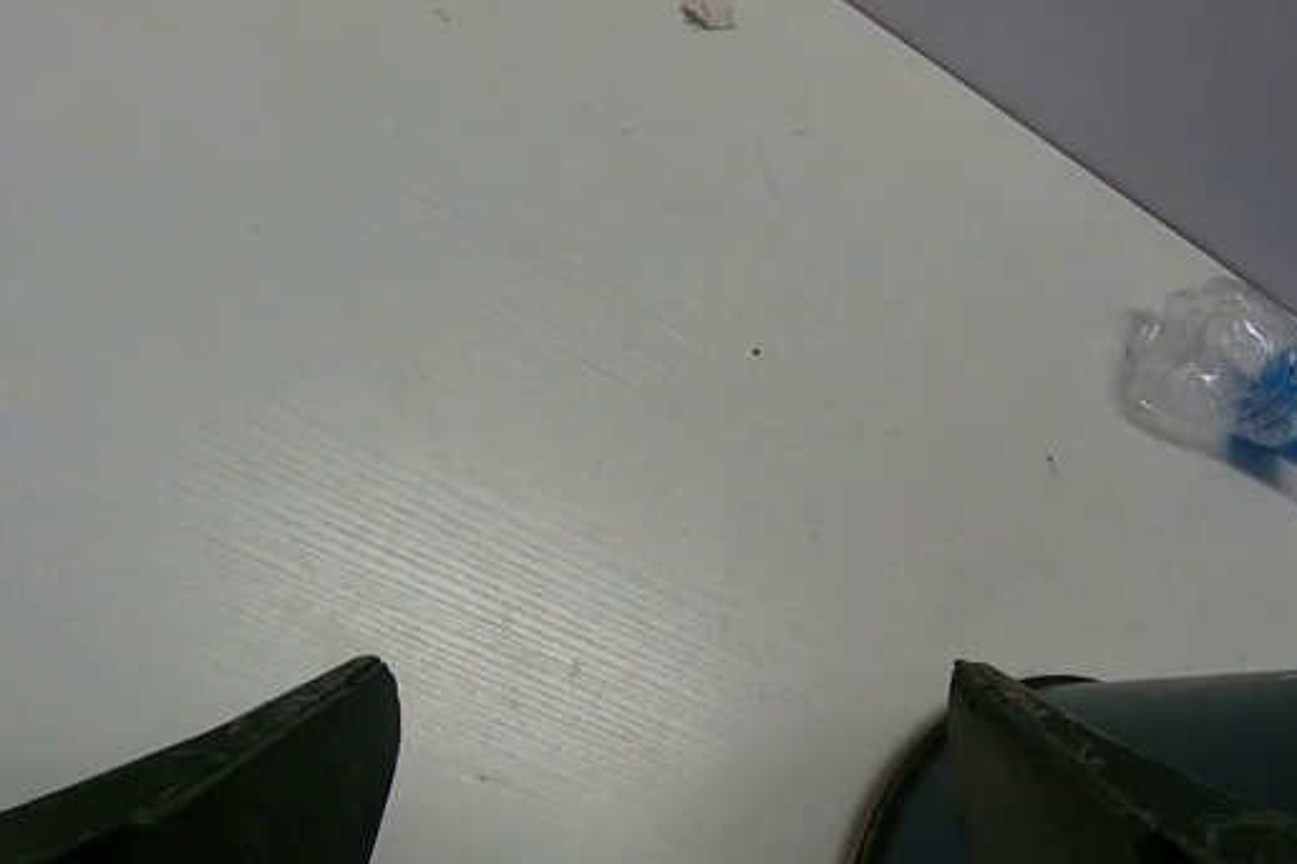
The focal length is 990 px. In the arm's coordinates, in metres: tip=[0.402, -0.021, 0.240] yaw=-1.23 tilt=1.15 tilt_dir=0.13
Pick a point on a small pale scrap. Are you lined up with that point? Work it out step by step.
Small pale scrap: at (708, 8)
Spot straight below the gripper: (428, 745)
Error right in the picture ~ 0.101 m
Error up in the picture ~ 0.331 m
Picture right, in the arm's axes = (cos(yaw), sin(yaw)) = (cos(-1.23), sin(-1.23)) = (0.334, -0.942)
Picture up, in the arm's axes = (-sin(yaw), cos(yaw)) = (0.942, 0.334)
Move = error right * picture right + error up * picture up = 0.101 * (0.334, -0.942) + 0.331 * (0.942, 0.334) = (0.346, 0.015) m
Target = tip + move = (0.402, -0.021) + (0.346, 0.015) = (0.748, -0.006) m
Distance to move = sqrt(0.346**2 + 0.015**2) = 0.346 m
Lined up (within 0.02 m)? 0.346 >= 0.02, so no
